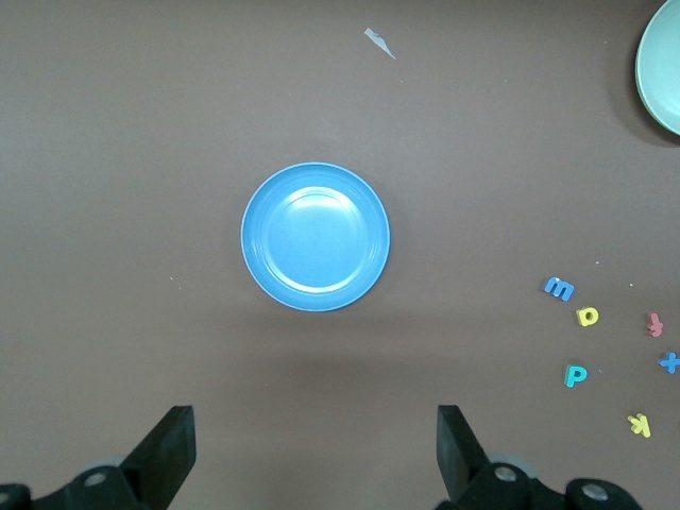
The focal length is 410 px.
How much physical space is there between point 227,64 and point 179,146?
0.424 ft

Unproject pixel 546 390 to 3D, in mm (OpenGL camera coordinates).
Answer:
(289, -186, -582)

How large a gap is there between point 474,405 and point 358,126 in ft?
1.389

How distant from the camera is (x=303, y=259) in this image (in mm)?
565

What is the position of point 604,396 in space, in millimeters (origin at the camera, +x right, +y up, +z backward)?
(371, -195, -580)

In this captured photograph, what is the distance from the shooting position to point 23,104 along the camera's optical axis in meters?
0.567

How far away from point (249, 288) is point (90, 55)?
0.385 meters

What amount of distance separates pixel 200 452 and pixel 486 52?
2.270 feet

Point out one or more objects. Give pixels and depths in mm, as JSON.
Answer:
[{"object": "blue plate", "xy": [316, 236], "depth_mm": 563}]

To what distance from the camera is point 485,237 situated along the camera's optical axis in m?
0.565

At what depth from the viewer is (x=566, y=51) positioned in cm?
53.8

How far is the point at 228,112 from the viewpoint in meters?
0.559

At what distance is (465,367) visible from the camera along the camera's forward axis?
58.2cm

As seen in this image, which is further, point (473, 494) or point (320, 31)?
point (320, 31)

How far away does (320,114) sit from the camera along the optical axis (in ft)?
1.824

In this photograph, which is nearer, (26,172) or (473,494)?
(473,494)

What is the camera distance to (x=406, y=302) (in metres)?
0.577
